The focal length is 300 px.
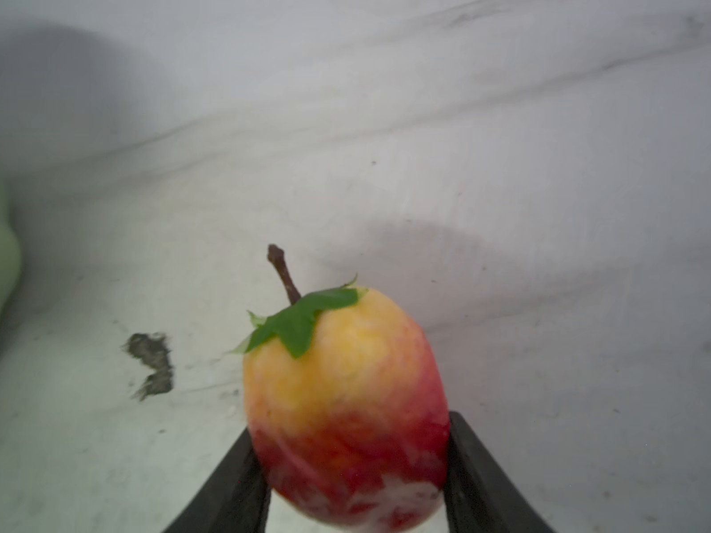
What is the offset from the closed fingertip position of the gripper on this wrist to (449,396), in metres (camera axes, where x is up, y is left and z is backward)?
(-0.001, -0.039, -0.025)

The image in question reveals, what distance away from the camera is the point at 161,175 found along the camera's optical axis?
15.5 cm

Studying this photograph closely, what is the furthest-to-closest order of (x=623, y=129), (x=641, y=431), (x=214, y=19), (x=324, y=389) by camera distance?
(x=214, y=19), (x=623, y=129), (x=641, y=431), (x=324, y=389)

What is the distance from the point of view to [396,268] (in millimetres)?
132

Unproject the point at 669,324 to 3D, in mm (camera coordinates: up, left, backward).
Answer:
(-21, -120, -116)

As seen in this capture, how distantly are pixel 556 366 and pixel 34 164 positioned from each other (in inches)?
10.97

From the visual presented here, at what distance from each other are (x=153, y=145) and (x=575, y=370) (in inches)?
8.73

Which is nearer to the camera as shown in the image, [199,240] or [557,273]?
[557,273]

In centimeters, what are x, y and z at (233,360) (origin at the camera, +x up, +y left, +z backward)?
(-3.9, 5.4, -13.4)

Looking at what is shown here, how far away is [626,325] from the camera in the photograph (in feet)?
0.385

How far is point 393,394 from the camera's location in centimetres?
7.3

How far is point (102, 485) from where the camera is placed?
0.428 ft

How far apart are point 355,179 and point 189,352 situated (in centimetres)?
10.7

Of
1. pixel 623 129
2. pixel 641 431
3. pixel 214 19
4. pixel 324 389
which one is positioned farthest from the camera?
pixel 214 19

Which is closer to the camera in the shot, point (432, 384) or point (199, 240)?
point (432, 384)

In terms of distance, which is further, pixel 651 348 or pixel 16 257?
pixel 16 257

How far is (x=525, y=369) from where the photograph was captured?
0.390 ft

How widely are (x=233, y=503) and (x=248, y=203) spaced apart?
11.4cm

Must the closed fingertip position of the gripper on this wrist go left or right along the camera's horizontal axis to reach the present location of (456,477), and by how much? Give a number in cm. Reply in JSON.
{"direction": "right", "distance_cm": 2.8}

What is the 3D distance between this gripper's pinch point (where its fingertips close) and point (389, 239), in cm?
7.3

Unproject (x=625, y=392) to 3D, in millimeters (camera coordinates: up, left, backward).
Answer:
(-44, -101, -114)

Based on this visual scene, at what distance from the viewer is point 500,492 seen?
6.4 cm

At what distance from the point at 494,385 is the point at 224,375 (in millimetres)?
113

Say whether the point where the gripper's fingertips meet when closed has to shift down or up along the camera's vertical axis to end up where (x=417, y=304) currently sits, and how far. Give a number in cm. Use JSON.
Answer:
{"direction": "up", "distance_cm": 3.3}

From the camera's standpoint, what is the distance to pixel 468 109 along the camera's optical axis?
0.142 m

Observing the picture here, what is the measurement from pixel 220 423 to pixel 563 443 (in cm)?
13.6

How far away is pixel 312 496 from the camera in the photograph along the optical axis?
74 mm
